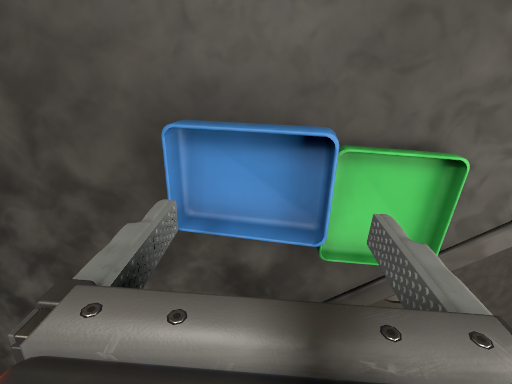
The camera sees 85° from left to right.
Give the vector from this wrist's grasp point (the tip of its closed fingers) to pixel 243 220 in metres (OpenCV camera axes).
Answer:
(-0.021, 0.008, 0.089)

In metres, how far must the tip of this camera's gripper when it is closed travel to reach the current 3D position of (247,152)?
0.085

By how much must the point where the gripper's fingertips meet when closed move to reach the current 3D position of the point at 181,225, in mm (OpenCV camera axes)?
(-74, 11, 80)

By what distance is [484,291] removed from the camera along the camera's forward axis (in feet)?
4.010

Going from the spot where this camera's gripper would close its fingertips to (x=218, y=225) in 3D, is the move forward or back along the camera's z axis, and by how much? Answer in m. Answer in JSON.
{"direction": "forward", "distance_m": 0.082}

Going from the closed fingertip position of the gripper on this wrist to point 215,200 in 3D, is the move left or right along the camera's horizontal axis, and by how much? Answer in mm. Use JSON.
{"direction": "left", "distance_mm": 46}

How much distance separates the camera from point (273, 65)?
8.45 inches

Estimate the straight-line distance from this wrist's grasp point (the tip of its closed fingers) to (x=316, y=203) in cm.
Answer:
8.3

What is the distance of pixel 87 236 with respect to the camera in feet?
0.921

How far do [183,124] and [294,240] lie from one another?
12.3cm

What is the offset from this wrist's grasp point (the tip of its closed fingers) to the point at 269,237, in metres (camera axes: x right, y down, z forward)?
(0.001, 0.020, 0.066)

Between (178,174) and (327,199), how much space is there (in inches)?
4.91

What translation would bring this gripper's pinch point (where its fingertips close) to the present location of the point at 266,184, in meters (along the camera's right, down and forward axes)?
(-0.001, -0.024, 0.074)

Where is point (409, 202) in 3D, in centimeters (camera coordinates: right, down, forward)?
(13.6, 0.9, 24.9)

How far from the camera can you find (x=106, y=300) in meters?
0.071

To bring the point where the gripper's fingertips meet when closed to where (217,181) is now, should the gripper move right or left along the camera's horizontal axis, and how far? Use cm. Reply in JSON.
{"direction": "left", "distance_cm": 4.3}

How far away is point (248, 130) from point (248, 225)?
8.7 cm

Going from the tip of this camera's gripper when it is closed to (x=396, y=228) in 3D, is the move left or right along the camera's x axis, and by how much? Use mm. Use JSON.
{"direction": "right", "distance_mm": 61}

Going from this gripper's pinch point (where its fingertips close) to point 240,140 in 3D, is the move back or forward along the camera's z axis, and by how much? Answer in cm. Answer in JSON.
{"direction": "forward", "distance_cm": 6.4}

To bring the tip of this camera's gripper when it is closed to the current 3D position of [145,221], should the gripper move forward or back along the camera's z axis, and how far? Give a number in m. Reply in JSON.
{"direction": "back", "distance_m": 0.029}
